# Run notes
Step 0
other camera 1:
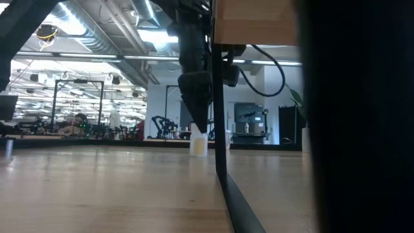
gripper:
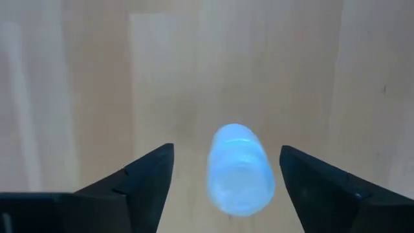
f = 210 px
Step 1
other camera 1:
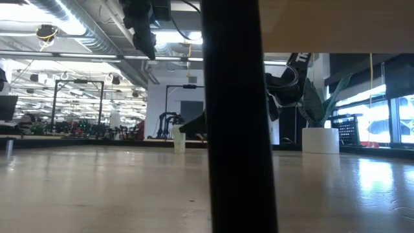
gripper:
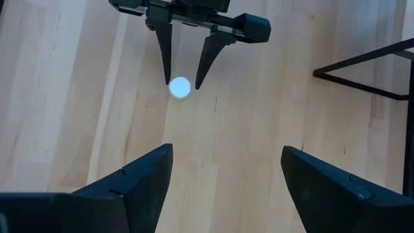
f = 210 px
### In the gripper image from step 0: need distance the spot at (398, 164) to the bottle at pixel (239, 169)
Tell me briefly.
approx 0.136 meters

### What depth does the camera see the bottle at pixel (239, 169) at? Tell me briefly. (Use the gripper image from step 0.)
0.090 meters.

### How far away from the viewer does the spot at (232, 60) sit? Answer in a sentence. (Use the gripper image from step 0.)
That's 0.143 meters.

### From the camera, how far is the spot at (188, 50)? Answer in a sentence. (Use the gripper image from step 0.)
That's 0.144 meters.

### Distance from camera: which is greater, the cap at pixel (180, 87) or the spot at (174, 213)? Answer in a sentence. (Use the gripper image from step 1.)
The spot at (174, 213) is more distant.

